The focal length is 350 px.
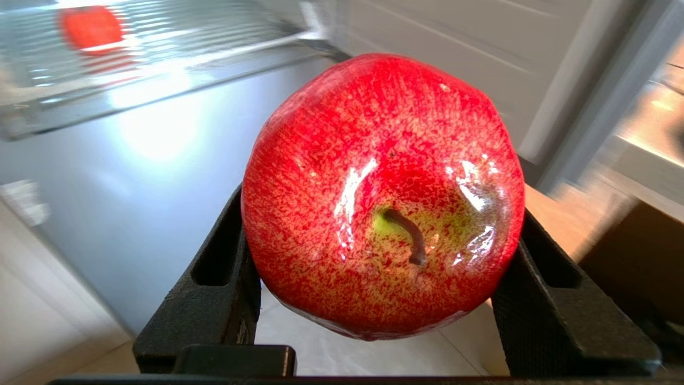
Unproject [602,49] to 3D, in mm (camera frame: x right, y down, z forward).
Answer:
(229, -127, 302)

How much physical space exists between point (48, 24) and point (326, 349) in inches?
38.62

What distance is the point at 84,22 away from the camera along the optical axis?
474mm

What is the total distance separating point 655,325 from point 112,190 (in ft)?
4.842

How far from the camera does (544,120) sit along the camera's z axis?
1.206 ft

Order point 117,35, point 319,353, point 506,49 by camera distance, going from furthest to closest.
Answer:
point 319,353, point 117,35, point 506,49

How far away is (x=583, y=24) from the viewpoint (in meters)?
0.304

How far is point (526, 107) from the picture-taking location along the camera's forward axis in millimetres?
376

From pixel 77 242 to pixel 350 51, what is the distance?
0.631m

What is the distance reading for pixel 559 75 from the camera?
13.28 inches

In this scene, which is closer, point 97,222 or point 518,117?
point 518,117

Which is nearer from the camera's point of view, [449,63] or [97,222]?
[449,63]

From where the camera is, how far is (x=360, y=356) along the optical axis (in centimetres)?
102.5

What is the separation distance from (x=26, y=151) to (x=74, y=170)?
0.227 ft

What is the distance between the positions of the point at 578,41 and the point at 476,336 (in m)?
0.987

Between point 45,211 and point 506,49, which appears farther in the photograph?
point 45,211

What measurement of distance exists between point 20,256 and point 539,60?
0.963 m

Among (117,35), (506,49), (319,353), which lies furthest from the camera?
(319,353)

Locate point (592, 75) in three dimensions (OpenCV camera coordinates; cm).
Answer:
(23.1, -10.9, 31.6)

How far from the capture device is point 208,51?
2.095ft

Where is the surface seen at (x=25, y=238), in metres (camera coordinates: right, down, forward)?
(-0.636, 0.092, 0.684)

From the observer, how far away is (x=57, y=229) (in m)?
0.628

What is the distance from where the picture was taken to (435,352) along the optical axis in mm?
1041
